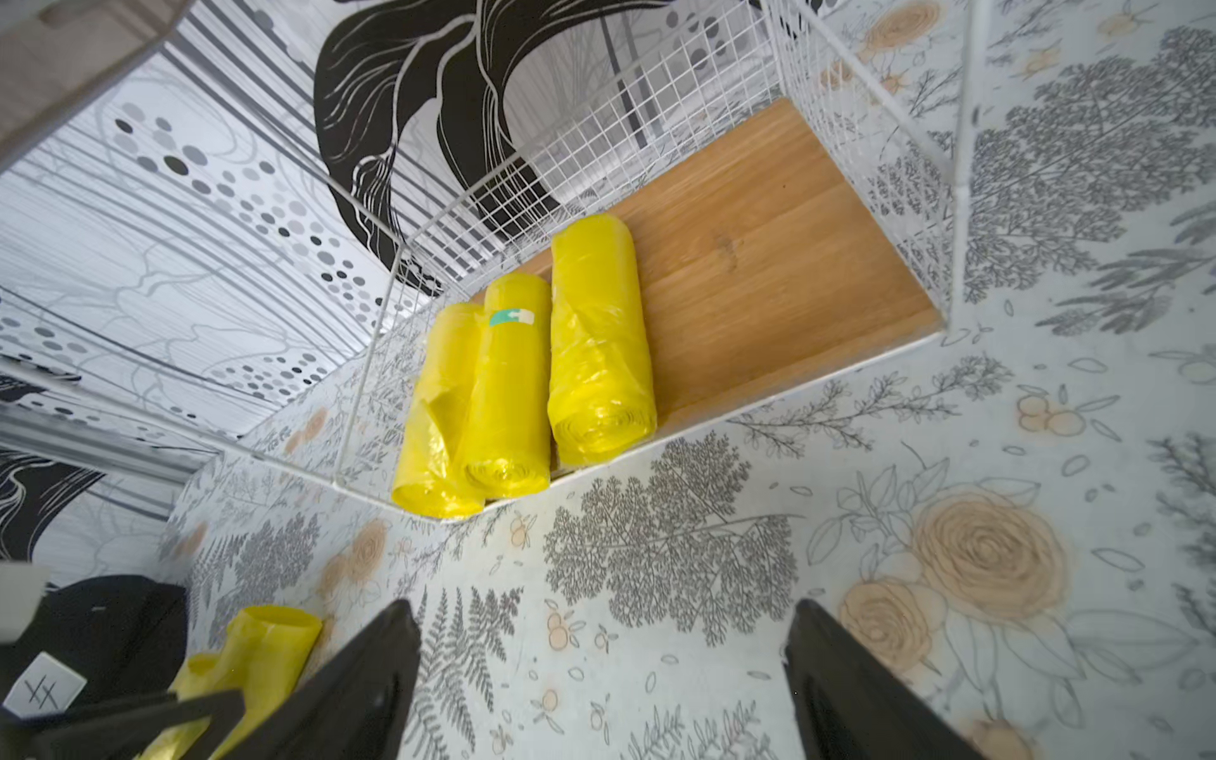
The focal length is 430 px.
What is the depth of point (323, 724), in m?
0.065
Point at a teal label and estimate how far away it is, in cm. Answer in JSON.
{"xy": [513, 315], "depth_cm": 26.4}
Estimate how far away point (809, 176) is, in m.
0.239
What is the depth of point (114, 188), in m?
0.380
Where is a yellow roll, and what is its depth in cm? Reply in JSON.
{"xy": [601, 386], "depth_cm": 19.6}
